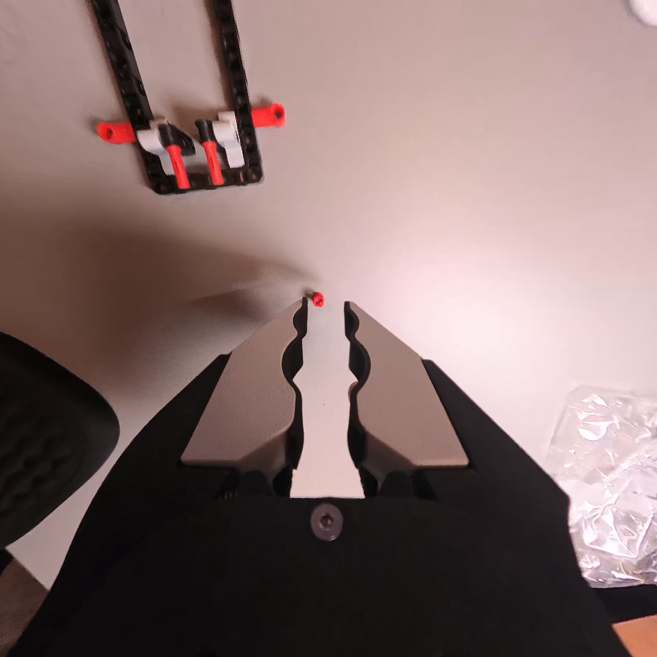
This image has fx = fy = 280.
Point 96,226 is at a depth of 15.1 centimetres.
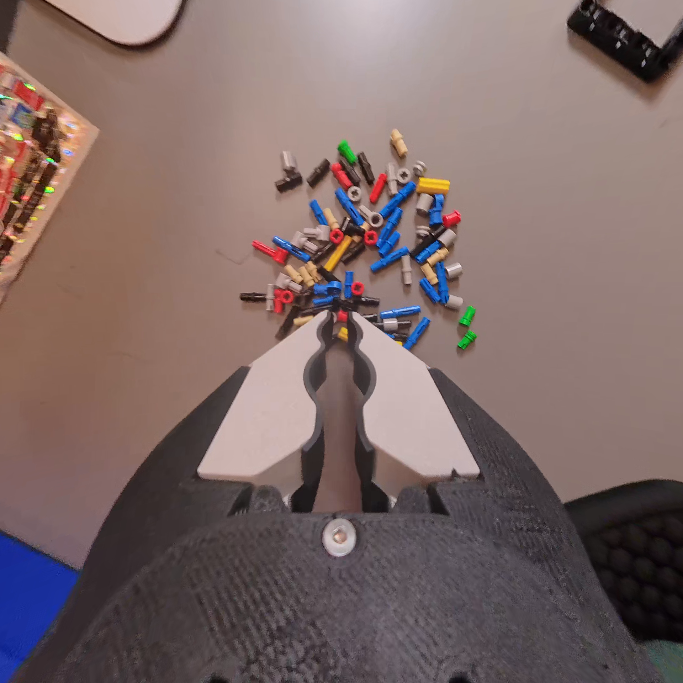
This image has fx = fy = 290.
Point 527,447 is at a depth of 18.7 centimetres.
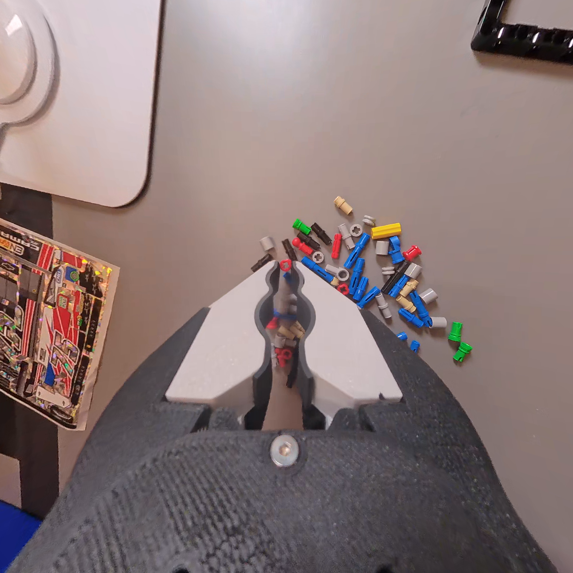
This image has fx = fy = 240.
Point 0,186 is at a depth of 19.2 centimetres.
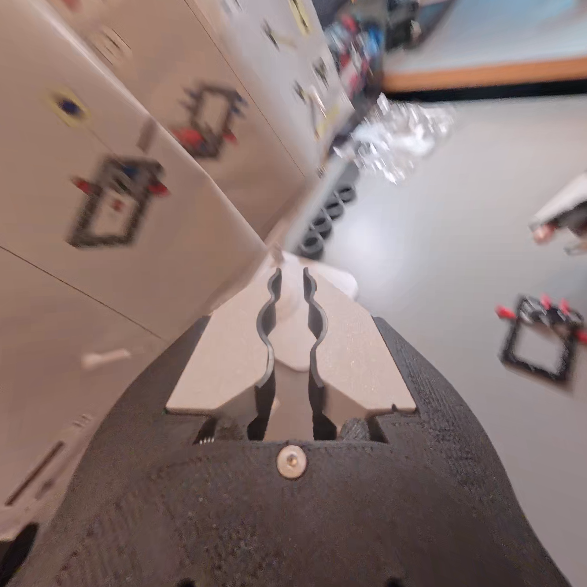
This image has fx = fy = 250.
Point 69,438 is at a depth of 16.3 centimetres.
